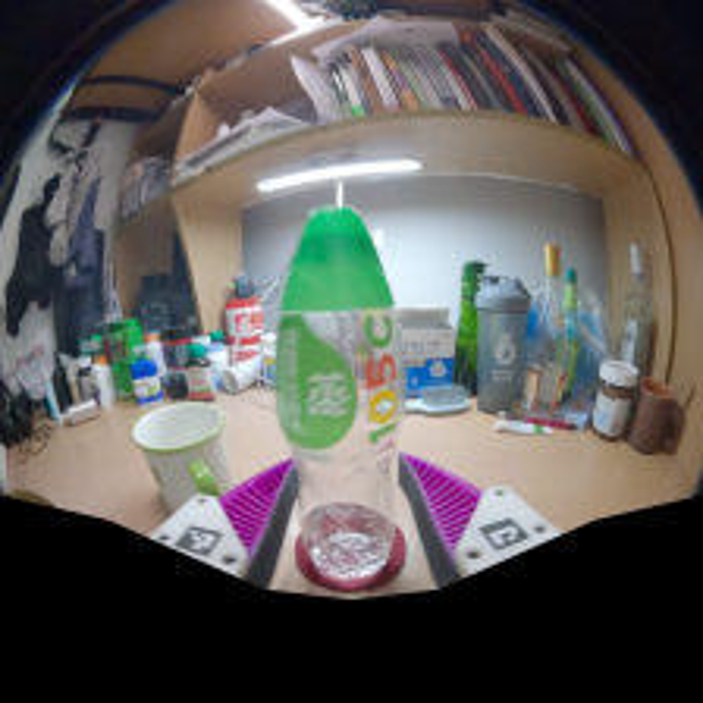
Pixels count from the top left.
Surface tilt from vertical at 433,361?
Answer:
About 1 degree
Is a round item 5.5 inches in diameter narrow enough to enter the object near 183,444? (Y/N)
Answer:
N
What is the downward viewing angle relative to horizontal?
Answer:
About 13 degrees
